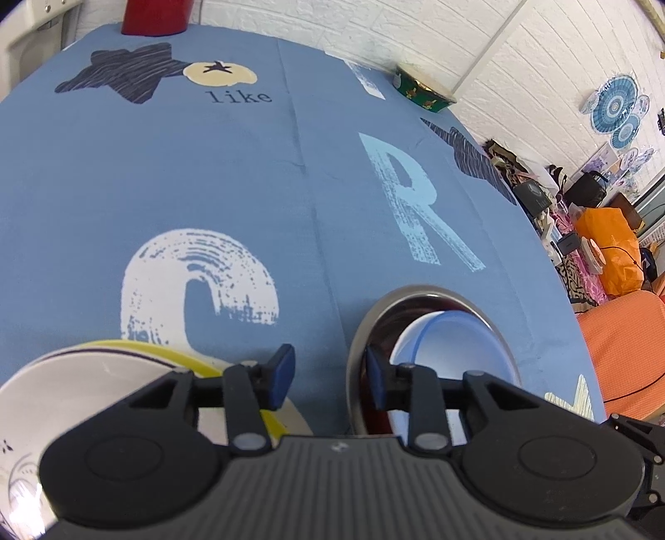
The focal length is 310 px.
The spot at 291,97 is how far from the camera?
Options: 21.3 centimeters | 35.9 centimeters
35.9 centimeters
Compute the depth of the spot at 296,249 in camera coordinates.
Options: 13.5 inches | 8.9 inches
8.9 inches
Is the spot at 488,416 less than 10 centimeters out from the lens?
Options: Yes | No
Yes
